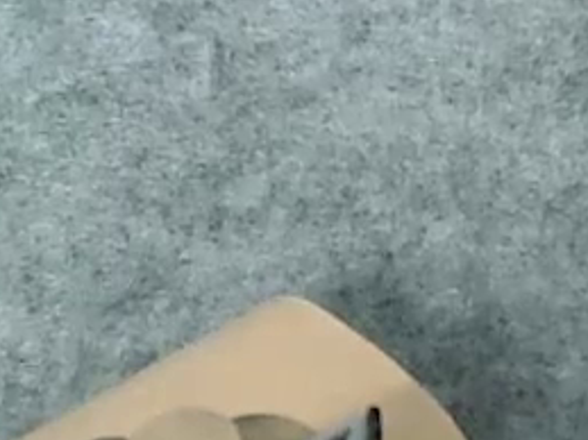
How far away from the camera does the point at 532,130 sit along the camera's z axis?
165 mm

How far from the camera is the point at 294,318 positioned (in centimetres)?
14.9

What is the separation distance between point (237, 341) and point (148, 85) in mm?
52

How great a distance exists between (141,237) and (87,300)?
0.043ft

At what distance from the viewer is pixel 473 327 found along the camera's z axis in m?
0.16

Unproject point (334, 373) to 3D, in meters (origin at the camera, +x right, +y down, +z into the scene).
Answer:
(0.005, 0.021, 0.138)

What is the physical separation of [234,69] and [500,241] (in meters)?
0.05

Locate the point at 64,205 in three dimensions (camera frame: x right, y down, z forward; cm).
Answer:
(-3.6, -0.2, 17.4)

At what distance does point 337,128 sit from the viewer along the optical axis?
170mm

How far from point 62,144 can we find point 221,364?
0.05 metres

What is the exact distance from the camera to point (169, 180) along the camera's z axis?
173mm

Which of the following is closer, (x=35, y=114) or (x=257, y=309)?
(x=257, y=309)

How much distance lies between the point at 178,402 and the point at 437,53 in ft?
0.24

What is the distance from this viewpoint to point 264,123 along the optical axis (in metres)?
0.17

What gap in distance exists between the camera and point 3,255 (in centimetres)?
17.4

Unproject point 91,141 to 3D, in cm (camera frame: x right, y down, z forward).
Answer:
(-3.3, -1.3, 17.6)

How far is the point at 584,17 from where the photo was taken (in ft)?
0.55

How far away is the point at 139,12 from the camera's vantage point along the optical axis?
0.591 ft
